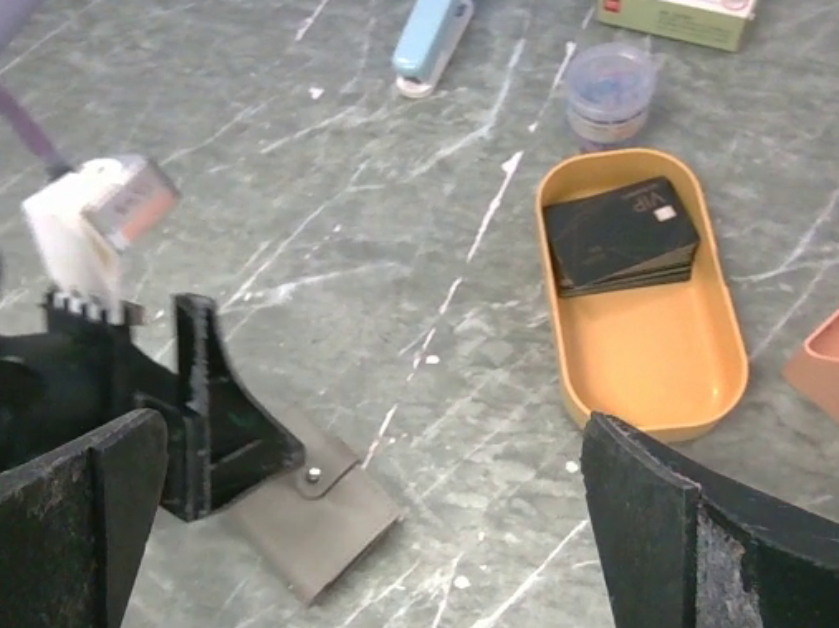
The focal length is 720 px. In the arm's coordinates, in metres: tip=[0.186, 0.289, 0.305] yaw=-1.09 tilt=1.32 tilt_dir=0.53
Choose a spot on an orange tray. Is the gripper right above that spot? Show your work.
Orange tray: pixel (652, 356)
Going straight down, the gripper lands at: (480, 596)
Error right in the image ~ 0.113 m
Error up in the image ~ 0.139 m
Image right, in the arm's axes = (cos(yaw), sin(yaw)) = (cos(-1.09), sin(-1.09)) = (0.462, -0.887)
Image up, in the arm's axes = (-sin(yaw), cos(yaw)) = (0.887, 0.462)
Move = error right * image right + error up * image up = 0.113 * (0.462, -0.887) + 0.139 * (0.887, 0.462) = (0.175, -0.036) m
Target = tip + move = (0.186, 0.289) + (0.175, -0.036) = (0.361, 0.253) m
Distance to move = sqrt(0.175**2 + (-0.036)**2) = 0.179 m
Lined up (within 0.02 m)? 0.179 >= 0.02, so no
